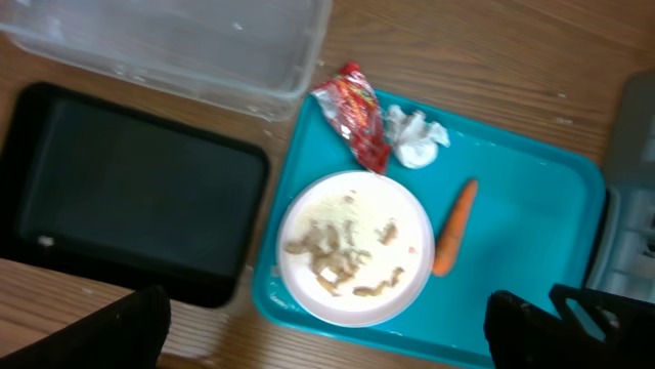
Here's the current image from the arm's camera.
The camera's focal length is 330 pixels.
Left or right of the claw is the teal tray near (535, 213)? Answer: right
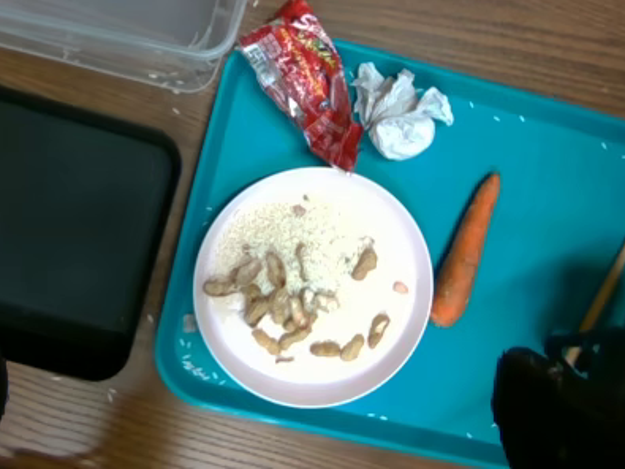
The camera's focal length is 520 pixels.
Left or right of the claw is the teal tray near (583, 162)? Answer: right
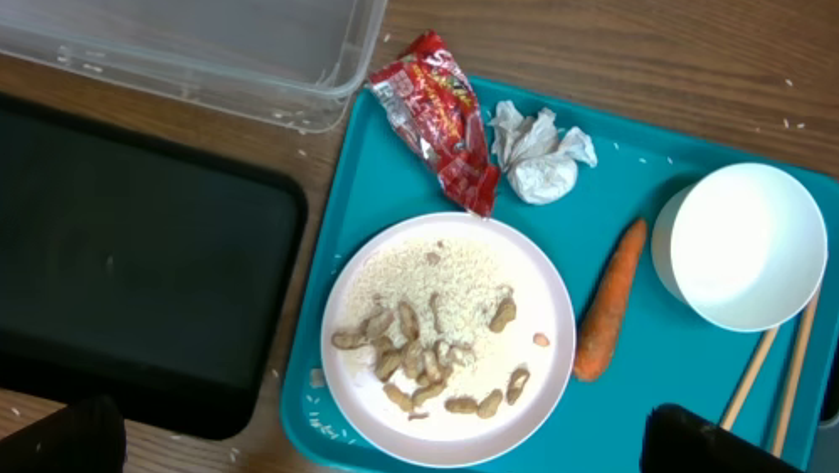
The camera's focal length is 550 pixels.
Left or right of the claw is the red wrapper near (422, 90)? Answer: right
